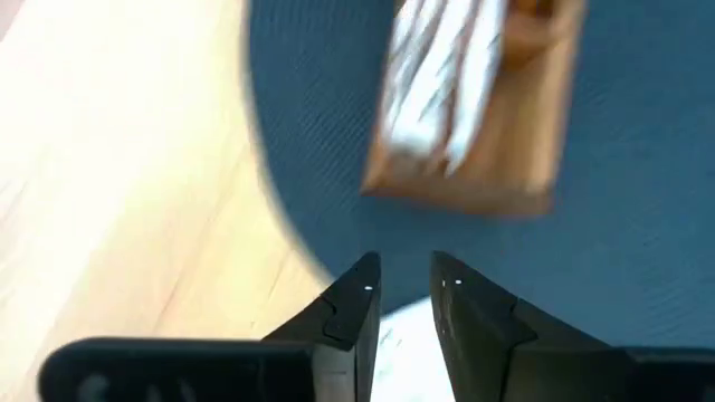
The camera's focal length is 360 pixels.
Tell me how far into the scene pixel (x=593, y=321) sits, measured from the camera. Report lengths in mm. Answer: 211 millimetres.
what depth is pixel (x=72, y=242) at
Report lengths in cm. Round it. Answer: 18 centimetres.
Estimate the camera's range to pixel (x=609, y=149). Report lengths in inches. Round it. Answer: 9 inches.
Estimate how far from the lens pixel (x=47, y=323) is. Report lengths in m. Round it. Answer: 0.18 metres.
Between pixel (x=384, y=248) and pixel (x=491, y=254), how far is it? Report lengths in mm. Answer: 62 millimetres.
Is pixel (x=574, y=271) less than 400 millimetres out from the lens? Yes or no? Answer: Yes.
